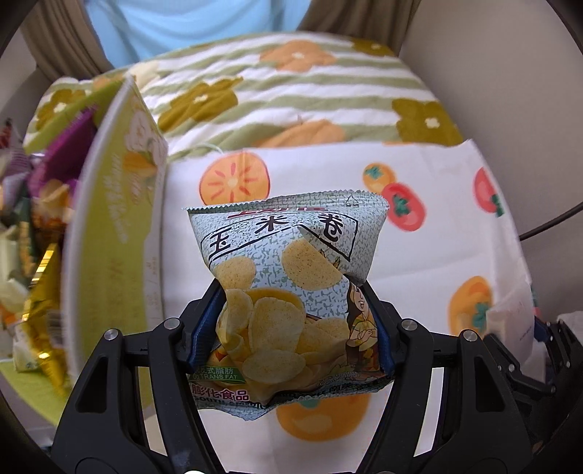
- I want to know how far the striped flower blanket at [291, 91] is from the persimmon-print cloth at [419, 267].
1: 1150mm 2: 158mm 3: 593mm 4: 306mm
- 3
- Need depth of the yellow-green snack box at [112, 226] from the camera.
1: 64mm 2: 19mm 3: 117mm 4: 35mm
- 3
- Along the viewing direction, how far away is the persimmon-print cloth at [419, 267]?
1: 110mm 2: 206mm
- 2
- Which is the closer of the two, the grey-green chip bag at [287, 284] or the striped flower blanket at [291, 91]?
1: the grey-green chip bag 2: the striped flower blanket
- 1
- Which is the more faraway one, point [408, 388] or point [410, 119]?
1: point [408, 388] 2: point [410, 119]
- 2
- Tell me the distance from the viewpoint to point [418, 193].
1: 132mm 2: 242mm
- 2
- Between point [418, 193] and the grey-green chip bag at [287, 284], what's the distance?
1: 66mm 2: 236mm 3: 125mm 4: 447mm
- 2
